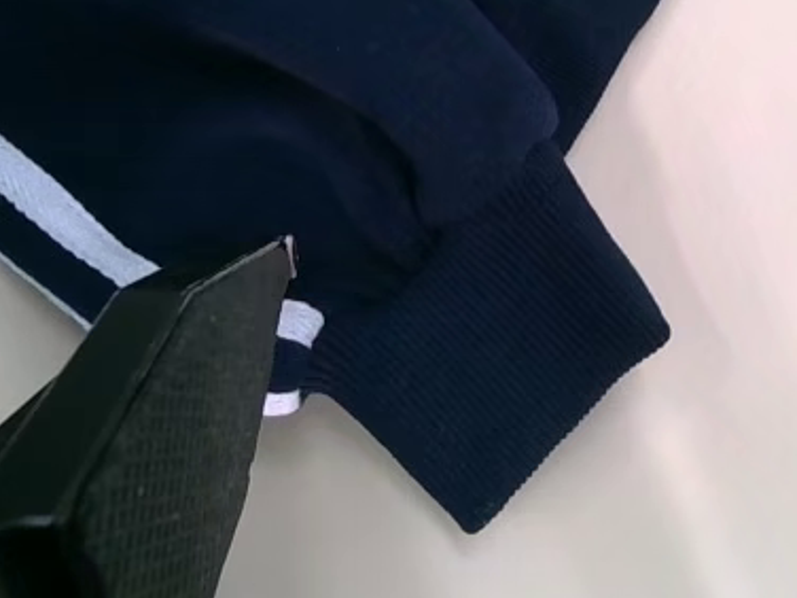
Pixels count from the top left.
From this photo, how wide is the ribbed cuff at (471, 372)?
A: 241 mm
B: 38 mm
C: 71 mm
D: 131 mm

B

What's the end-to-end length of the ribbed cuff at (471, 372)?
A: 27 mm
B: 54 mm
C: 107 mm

B

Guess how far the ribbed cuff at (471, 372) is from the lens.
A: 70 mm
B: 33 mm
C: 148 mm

C

